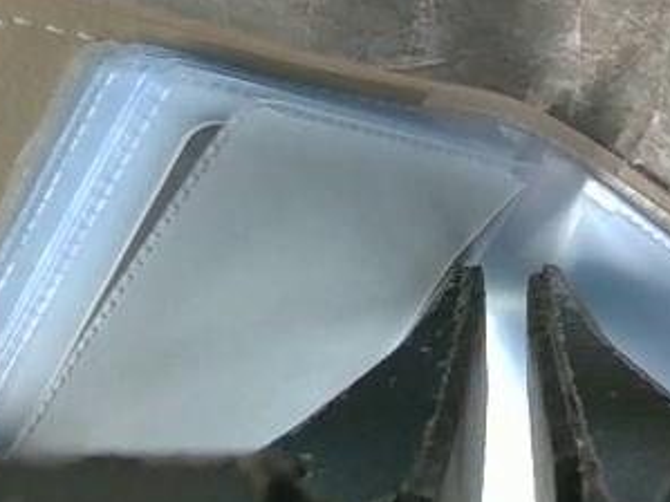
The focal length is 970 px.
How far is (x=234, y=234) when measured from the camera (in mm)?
131

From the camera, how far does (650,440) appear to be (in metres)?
0.079

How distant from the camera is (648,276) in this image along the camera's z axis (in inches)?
5.69

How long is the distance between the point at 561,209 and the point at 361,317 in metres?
0.035

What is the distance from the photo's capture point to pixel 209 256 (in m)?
0.131

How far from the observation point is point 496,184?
147 millimetres

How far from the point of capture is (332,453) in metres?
0.081

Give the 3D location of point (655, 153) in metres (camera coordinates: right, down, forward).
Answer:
(0.049, -0.015, 0.143)

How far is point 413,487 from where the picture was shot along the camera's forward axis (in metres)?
0.072

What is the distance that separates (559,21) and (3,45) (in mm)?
84

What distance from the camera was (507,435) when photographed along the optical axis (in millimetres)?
161

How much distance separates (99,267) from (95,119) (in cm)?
1.9

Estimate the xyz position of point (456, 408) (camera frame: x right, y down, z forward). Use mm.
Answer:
(13, 16, 101)

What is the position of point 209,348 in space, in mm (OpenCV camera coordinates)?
(-16, 13, 141)

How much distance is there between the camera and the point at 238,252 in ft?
0.436
